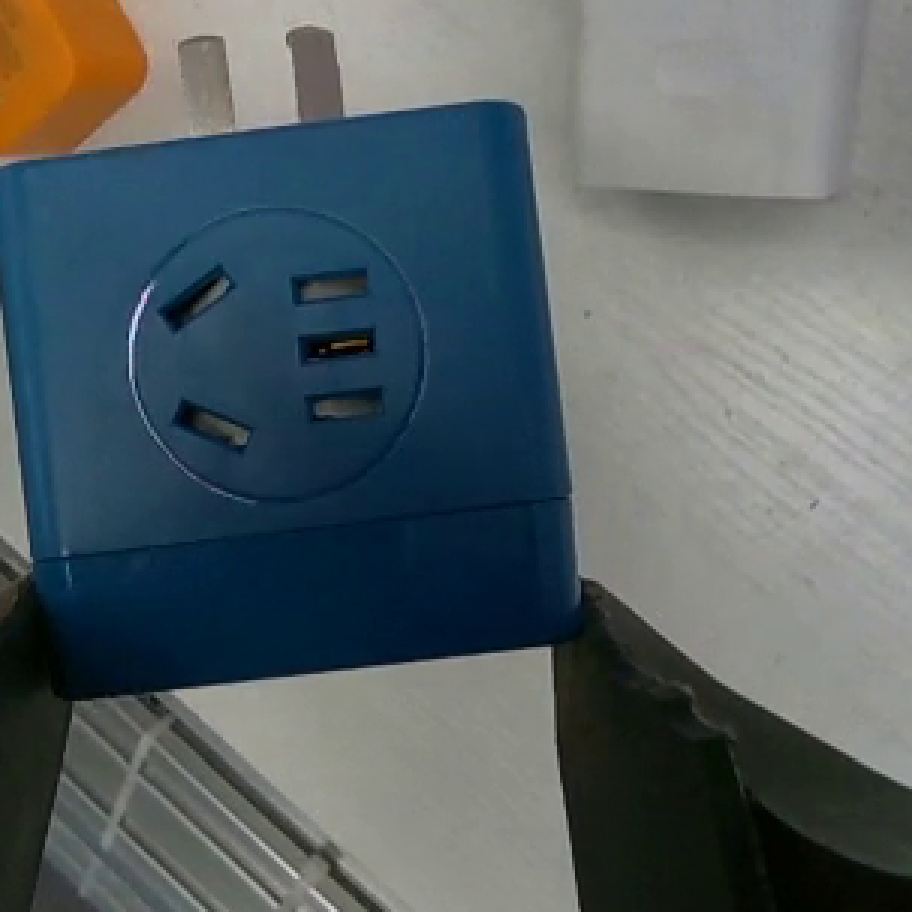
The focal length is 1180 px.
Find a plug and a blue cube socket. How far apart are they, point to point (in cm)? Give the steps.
Plug: pixel (723, 10), depth ≈ 23.0 cm
Blue cube socket: pixel (284, 344), depth ≈ 12.3 cm
Difference across the image ≈ 11.0 cm
Depth difference = 23.0 − 12.3 = 10.7 cm
Distance = √(difference across the image² + depth difference²) = √(11.0² + 10.7²) = 15.3 cm
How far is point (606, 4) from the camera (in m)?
0.241
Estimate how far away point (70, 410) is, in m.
0.125
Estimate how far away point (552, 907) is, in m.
0.353
